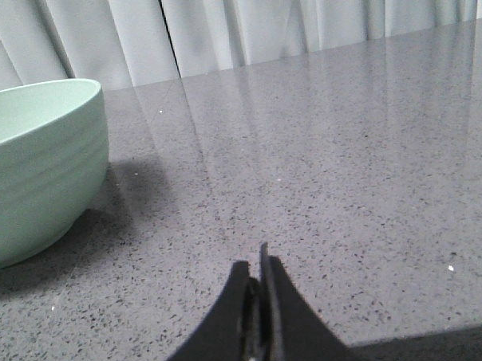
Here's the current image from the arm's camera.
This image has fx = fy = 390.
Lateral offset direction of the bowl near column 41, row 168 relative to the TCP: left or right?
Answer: Left.
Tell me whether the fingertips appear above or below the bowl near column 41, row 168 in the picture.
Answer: Below.
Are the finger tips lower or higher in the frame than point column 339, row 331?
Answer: Higher.
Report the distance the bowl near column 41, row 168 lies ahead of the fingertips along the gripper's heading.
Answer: About 123 millimeters.
